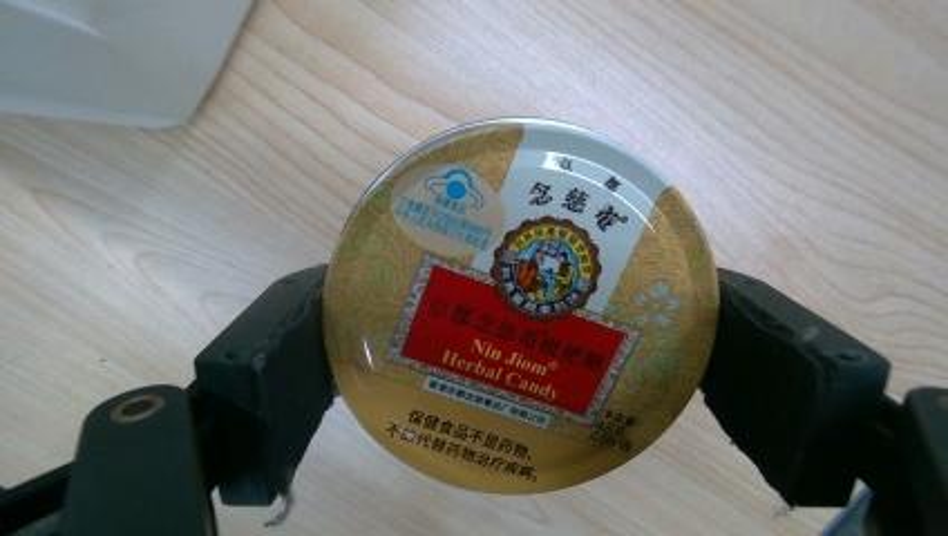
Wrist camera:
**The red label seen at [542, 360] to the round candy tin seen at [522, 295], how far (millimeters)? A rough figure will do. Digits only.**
11

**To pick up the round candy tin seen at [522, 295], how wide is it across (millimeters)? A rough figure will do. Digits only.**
60

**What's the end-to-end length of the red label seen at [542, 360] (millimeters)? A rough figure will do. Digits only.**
31

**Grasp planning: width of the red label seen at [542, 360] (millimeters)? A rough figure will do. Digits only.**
12

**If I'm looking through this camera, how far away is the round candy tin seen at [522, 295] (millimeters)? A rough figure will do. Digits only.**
72

